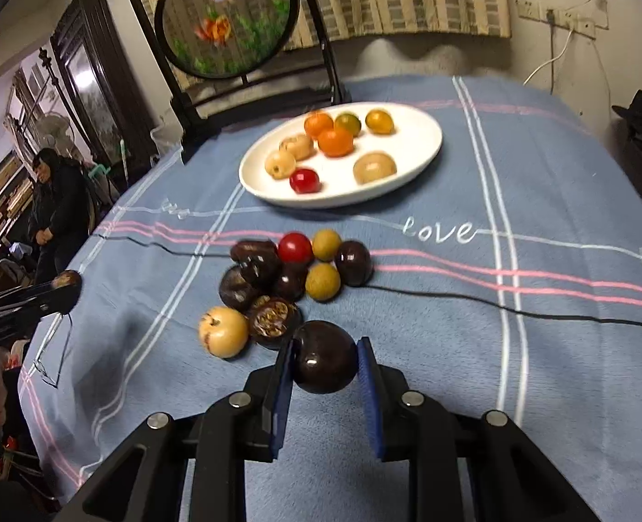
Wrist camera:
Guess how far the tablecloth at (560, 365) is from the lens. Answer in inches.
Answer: Maybe 4.7 inches.
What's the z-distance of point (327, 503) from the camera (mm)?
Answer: The depth is 116 millimeters.
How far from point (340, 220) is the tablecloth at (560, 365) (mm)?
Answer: Straight line: 229 millimeters.
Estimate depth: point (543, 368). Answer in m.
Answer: The depth is 0.125 meters.
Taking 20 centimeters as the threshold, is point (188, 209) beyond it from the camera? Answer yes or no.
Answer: yes
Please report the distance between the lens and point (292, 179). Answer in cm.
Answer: 29.3 centimeters or so.
